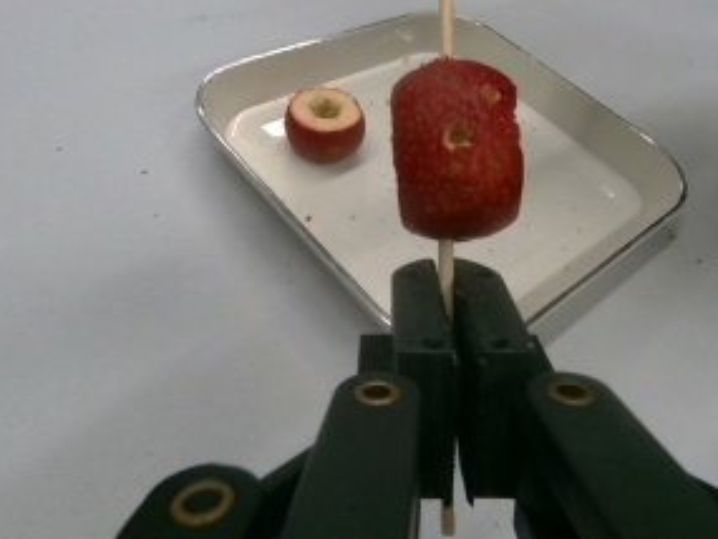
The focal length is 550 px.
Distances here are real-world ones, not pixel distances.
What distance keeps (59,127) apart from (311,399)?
0.473ft

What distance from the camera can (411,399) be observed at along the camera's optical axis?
6.8cm

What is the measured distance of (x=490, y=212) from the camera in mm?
84

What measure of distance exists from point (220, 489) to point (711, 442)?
0.525 ft

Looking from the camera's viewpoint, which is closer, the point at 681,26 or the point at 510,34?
the point at 510,34

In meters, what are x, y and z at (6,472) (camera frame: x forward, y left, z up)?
(0.133, 0.084, -0.049)

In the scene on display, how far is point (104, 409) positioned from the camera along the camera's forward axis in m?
0.14

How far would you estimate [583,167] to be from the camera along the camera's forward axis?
0.23m

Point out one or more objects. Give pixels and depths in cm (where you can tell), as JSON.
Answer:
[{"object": "skewer", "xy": [444, 16]}, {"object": "tray", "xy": [618, 255], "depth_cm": 17.6}]

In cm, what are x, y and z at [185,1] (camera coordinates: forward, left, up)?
(27.5, 8.6, 13.3)

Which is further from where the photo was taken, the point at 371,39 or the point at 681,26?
the point at 681,26

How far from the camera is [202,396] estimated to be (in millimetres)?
150

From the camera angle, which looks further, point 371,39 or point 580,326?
point 371,39

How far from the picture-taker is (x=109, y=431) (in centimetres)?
14.2

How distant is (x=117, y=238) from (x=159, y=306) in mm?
32

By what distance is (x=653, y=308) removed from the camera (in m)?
0.19

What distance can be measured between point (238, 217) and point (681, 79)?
0.26 m

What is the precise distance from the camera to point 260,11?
0.915 feet
